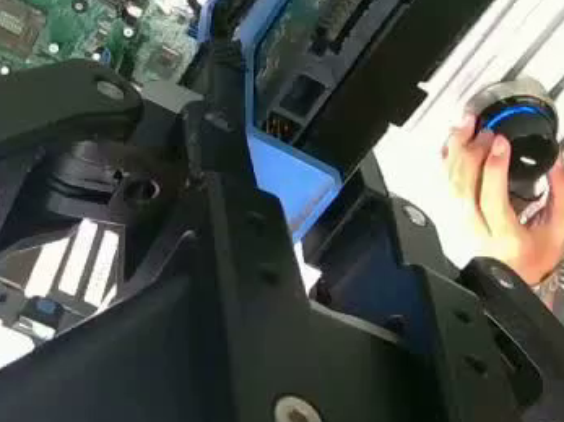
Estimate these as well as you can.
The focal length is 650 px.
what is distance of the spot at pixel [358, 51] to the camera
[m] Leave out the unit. 0.115
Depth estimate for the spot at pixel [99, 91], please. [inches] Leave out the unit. 4.1
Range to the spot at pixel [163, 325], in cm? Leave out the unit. 7.6
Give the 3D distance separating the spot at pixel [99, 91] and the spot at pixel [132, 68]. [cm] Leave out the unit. 37.4
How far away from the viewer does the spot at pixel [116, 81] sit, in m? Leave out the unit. 0.110
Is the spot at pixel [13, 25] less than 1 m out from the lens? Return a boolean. True
